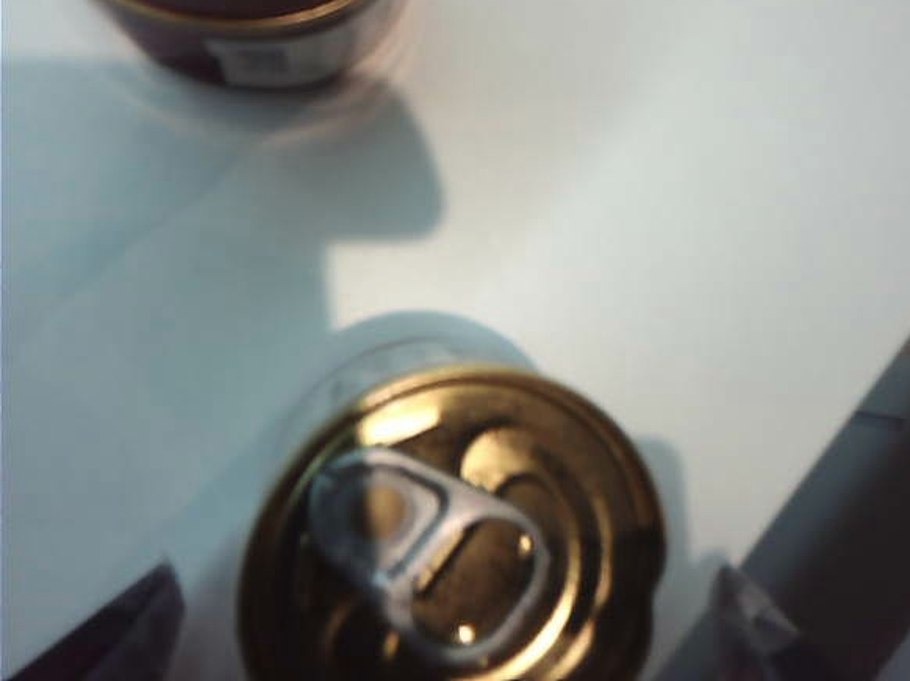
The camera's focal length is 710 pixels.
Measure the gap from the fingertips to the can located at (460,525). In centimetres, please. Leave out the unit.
1.5
